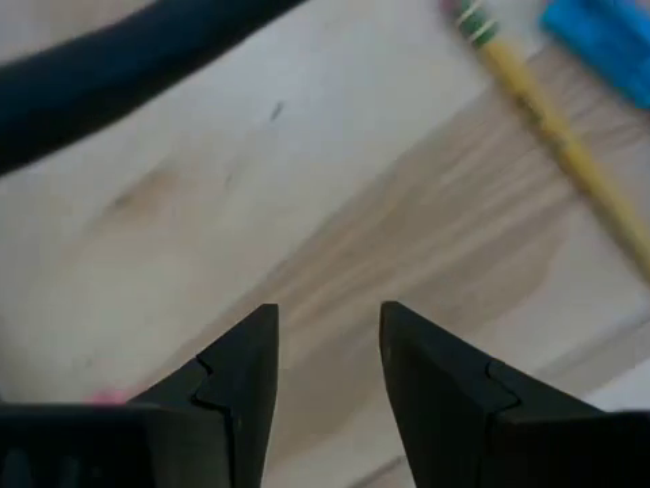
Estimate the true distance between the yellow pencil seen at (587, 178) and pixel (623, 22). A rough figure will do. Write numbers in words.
five centimetres
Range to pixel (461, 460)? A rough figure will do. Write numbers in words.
seven centimetres
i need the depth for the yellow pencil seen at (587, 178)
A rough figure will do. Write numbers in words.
fifteen centimetres
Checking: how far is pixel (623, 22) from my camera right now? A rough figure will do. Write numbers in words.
fourteen centimetres
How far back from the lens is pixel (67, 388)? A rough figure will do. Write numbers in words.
sixteen centimetres
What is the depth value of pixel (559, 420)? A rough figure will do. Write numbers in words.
five centimetres
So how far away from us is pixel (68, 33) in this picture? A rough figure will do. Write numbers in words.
fifteen centimetres
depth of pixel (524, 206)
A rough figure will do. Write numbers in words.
fifteen centimetres
